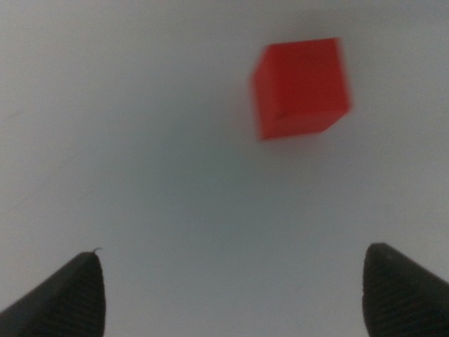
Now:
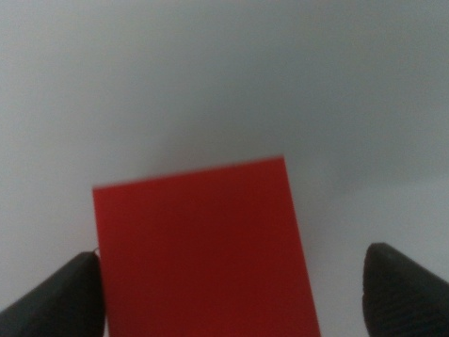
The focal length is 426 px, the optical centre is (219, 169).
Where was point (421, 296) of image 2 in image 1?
on the gripper
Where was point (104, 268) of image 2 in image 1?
moved
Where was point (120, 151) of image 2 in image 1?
[226, 57]
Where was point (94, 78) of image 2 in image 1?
[211, 19]
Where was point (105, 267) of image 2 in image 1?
moved
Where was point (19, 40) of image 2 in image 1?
out of view
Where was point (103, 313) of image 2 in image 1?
on the gripper
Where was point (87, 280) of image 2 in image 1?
on the gripper
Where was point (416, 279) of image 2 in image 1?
on the gripper
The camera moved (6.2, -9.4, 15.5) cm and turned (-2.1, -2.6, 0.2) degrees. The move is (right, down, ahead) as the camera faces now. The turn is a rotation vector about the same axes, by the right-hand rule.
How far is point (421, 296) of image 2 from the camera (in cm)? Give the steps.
In image 1: it moves with the camera, so can't triangulate
Depth ≈ 8.9 cm
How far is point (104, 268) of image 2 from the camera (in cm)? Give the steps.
In image 1: it moved, so can't triangulate
Depth ≈ 11.2 cm
